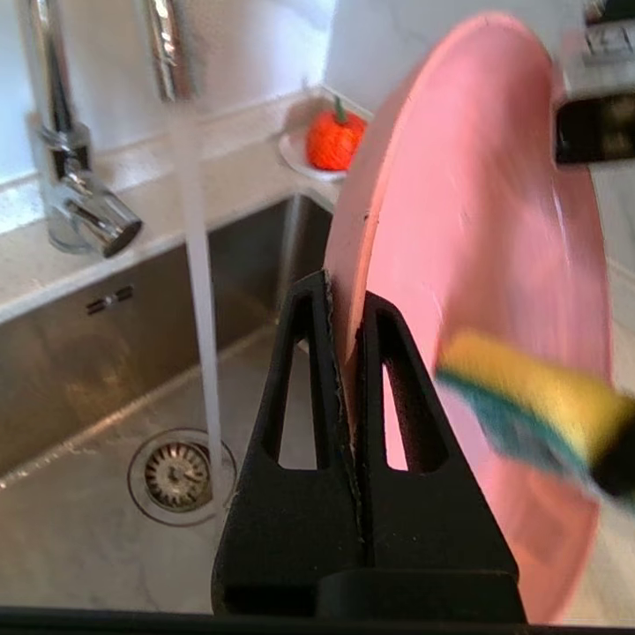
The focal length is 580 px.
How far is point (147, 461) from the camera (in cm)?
67.7
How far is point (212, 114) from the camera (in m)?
0.653
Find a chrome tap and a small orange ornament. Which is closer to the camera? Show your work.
Chrome tap: pixel (64, 132), depth: about 45.9 cm
Small orange ornament: pixel (333, 142), depth: about 65.3 cm
Depths: 45.9 < 65.3
Answer: chrome tap
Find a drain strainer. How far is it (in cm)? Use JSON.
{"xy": [179, 477], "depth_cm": 67.1}
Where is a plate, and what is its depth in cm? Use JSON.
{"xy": [474, 238], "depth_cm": 21.5}
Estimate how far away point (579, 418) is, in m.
0.158
